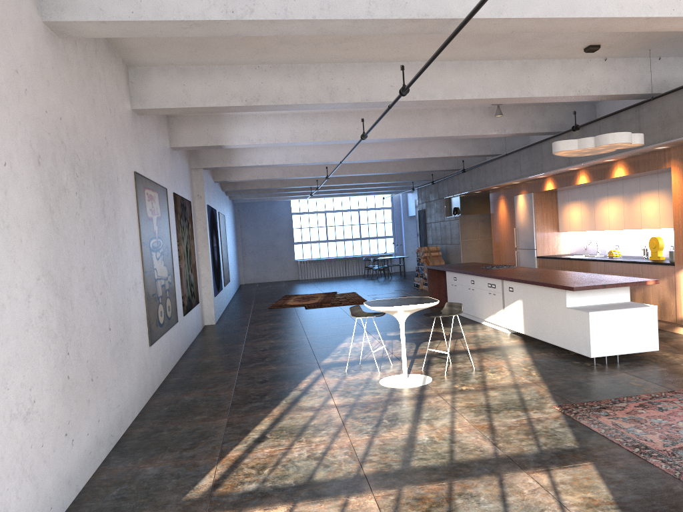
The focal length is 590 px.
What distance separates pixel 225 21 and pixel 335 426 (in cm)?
359

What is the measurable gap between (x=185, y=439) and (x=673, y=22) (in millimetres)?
5798

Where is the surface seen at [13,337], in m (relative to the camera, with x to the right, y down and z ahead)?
(-2.06, 0.40, 3.45)

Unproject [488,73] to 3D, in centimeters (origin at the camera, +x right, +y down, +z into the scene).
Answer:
(163, -262, 789)

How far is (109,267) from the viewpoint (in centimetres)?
565

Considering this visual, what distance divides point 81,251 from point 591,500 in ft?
13.8

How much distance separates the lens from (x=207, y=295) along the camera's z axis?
13145 millimetres

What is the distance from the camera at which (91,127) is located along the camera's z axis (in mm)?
5395

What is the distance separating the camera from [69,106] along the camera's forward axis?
4.79 m

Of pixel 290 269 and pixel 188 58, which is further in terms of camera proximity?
pixel 290 269

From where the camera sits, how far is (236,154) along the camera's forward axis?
1302cm

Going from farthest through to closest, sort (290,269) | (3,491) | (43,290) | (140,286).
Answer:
(290,269), (140,286), (43,290), (3,491)

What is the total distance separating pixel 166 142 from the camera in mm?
9665

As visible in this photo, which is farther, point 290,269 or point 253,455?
point 290,269

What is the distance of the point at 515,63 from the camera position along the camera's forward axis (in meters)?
7.95

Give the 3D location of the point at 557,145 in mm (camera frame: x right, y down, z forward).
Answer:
(2432, -1582, 7539)

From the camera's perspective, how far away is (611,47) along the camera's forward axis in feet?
25.1

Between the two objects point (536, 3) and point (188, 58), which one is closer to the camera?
point (536, 3)

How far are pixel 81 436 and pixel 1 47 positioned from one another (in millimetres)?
2775

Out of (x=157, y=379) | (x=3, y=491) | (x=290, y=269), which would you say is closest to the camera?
(x=3, y=491)

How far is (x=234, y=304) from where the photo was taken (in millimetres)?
17368

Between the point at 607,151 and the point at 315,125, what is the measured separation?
4933mm

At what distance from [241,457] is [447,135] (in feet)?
25.0
